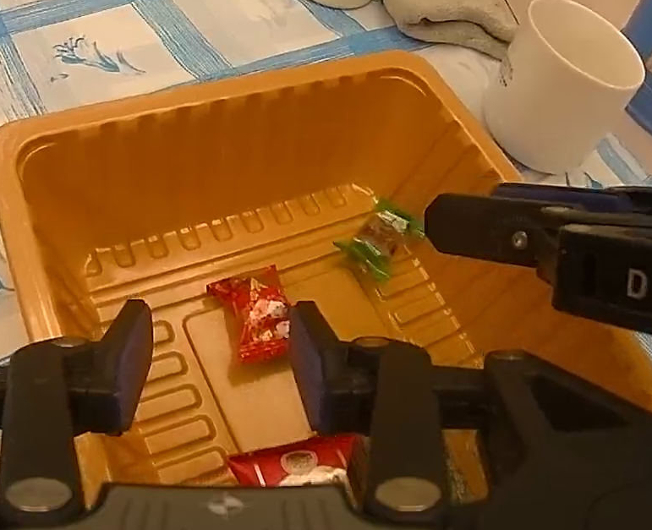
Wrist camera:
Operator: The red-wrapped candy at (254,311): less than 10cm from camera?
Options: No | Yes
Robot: No
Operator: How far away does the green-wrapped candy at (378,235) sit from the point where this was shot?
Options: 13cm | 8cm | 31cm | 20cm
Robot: 31cm
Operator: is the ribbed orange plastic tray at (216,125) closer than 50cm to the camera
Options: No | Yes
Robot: Yes
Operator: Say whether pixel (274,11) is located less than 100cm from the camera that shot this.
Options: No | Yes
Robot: Yes
